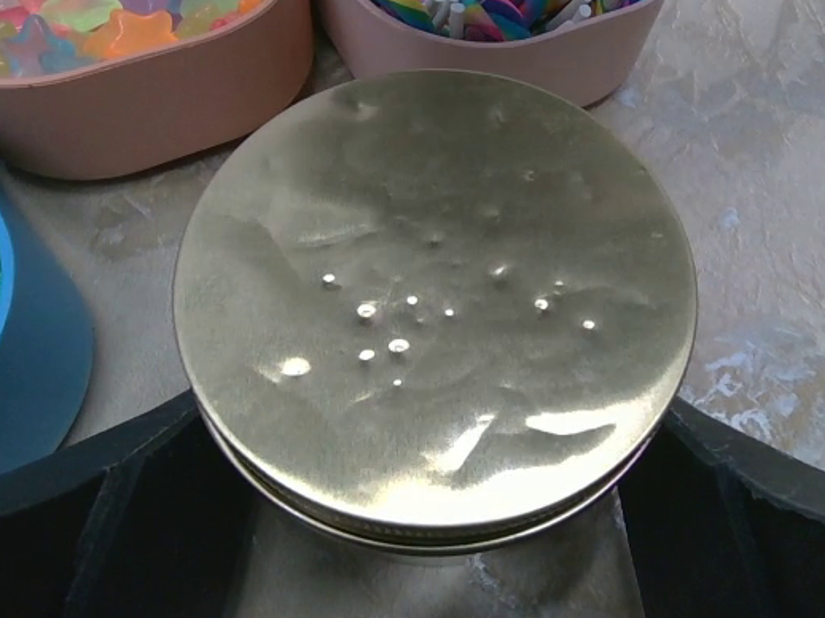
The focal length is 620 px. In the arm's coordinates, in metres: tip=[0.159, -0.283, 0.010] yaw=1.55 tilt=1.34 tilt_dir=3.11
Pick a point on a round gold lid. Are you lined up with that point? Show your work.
Round gold lid: pixel (437, 292)
Spot straight below the gripper: (439, 380)
Offset right in the image ≈ -0.002 m
Offset up in the image ≈ -0.006 m, ignoring height (the point only appears above the landing spot because of the viewpoint)
Image right, in the arm's axes = (cos(yaw), sin(yaw)) = (cos(1.55), sin(1.55)) = (0.021, 1.000)
Image up, in the arm's axes = (-sin(yaw), cos(yaw)) = (-1.000, 0.021)
Move = offset right · image right + offset up · image up = -0.002 · (0.021, 1.000) + (-0.006) · (-1.000, 0.021) = (0.006, -0.002) m
Goal = tip + move = (0.159, -0.283) + (0.006, -0.002) = (0.165, -0.285) m
Length of the move = √(0.006² + (-0.002)²) = 0.006 m
Lined up (within 0.02 m)? 0.006 < 0.02, so yes
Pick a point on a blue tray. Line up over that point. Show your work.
Blue tray: pixel (19, 398)
Spot straight below the gripper: (439, 380)
Offset right in the image ≈ -0.079 m
Offset up in the image ≈ -0.014 m
Image right, in the arm's axes = (cos(yaw), sin(yaw)) = (cos(1.55), sin(1.55)) = (0.021, 1.000)
Image up, in the arm's axes = (-sin(yaw), cos(yaw)) = (-1.000, 0.021)
Move = offset right · image right + offset up · image up = -0.079 · (0.021, 1.000) + (-0.014) · (-1.000, 0.021) = (0.012, -0.079) m
Goal = tip + move = (0.159, -0.283) + (0.012, -0.079) = (0.171, -0.362) m
Length of the move = √(0.012² + (-0.079)²) = 0.080 m
Lined up before the move (within 0.02 m)? 0.080 ≥ 0.02, so no
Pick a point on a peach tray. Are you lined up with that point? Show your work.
Peach tray: pixel (107, 120)
Spot straight below the gripper: (439, 380)
Offset right in the image ≈ -0.082 m
Offset up in the image ≈ 0.056 m
Image right, in the arm's axes = (cos(yaw), sin(yaw)) = (cos(1.55), sin(1.55)) = (0.021, 1.000)
Image up, in the arm's axes = (-sin(yaw), cos(yaw)) = (-1.000, 0.021)
Move = offset right · image right + offset up · image up = -0.082 · (0.021, 1.000) + 0.056 · (-1.000, 0.021) = (-0.058, -0.081) m
Goal = tip + move = (0.159, -0.283) + (-0.058, -0.081) = (0.101, -0.364) m
Length of the move = √((-0.058)² + (-0.081)²) = 0.100 m
Lined up (within 0.02 m)? 0.100 ≥ 0.02, so no
